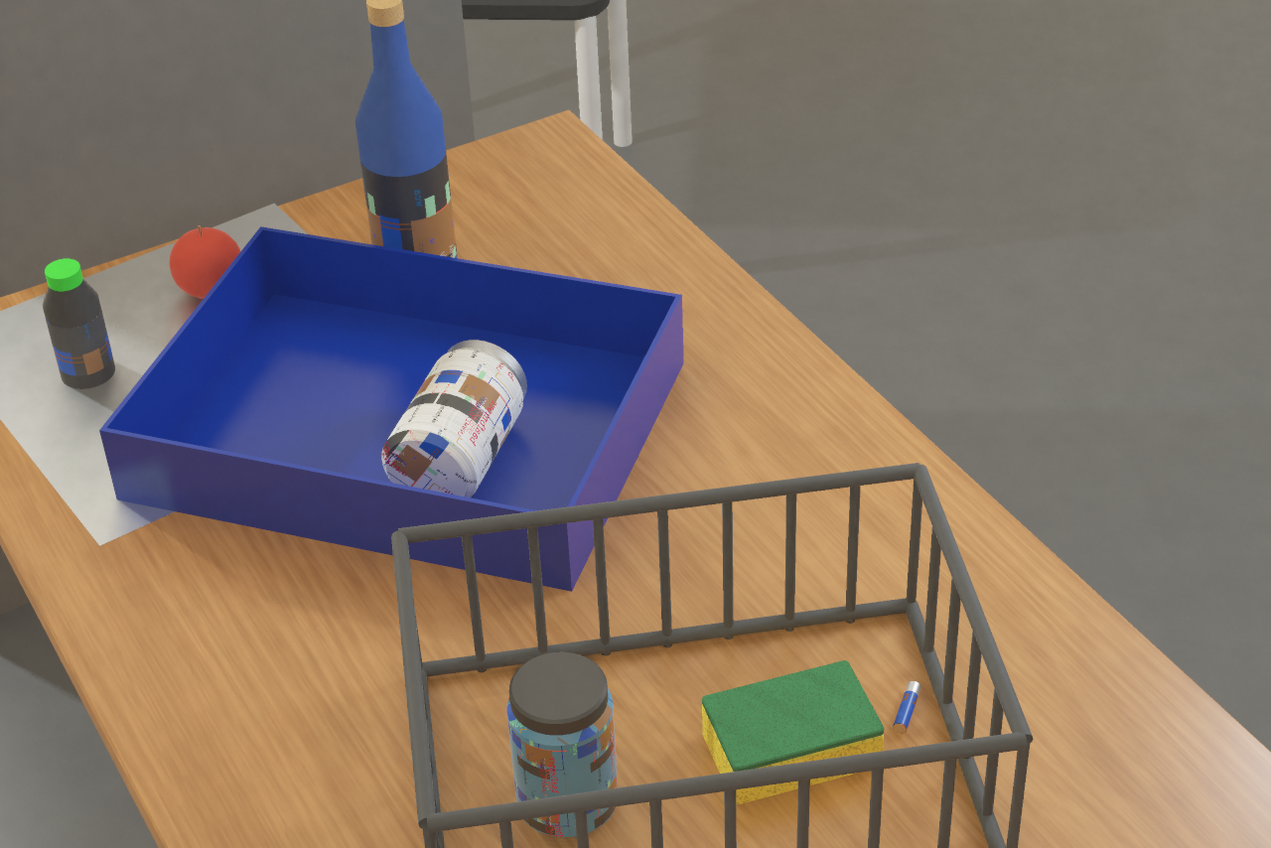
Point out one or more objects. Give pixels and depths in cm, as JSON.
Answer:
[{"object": "battery", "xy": [907, 707], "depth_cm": 156.6}, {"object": "jar", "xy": [457, 420], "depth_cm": 172.6}]

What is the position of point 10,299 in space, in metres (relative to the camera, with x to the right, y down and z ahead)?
(-0.584, -0.116, 2.015)

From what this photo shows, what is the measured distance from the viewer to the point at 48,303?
1860 mm

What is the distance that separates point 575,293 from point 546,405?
0.343 feet

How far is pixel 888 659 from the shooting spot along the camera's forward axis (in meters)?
1.618

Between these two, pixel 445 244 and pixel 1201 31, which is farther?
pixel 1201 31

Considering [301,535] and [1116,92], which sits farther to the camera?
[1116,92]

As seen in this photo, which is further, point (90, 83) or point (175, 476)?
point (90, 83)

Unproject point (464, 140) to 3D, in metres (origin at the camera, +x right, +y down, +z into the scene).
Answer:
(-0.202, -0.334, 2.541)

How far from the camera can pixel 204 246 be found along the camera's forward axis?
1966 mm

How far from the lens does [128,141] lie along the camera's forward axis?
2.314 meters

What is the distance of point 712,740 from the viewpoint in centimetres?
153.5

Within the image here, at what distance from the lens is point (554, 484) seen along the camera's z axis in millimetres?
1781

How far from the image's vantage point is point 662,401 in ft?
6.089

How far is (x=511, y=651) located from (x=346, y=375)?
0.390m

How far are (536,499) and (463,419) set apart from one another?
0.094 metres

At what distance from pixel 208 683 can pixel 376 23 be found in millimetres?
572

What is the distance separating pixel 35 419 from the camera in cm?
187.5
